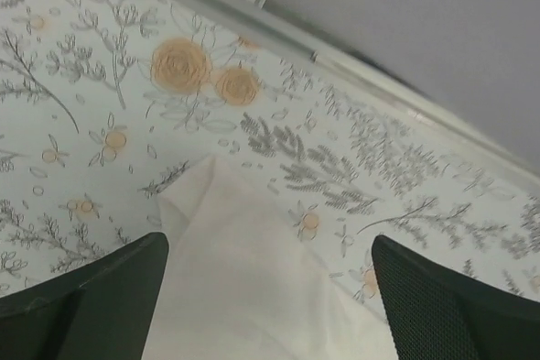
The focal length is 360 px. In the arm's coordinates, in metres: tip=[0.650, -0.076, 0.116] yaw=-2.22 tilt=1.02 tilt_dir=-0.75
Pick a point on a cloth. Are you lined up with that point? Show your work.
Cloth: pixel (255, 335)
Going straight down, the gripper lands at: (247, 244)
Error right in the image ≈ 0.006 m
Error up in the image ≈ -0.058 m
Image right, in the arm's axes = (cos(yaw), sin(yaw)) = (cos(-2.22), sin(-2.22)) = (-0.605, -0.797)
Image up, in the arm's axes = (-sin(yaw), cos(yaw)) = (0.797, -0.605)
Move = error right · image right + error up · image up = 0.006 · (-0.605, -0.797) + (-0.058) · (0.797, -0.605) = (-0.050, 0.030) m
Target = tip + move = (0.650, -0.076) + (-0.050, 0.030) = (0.600, -0.046) m
Distance to move = √((-0.050)² + 0.030²) = 0.058 m
Lined up (within 0.02 m)? 0.058 ≥ 0.02, so no
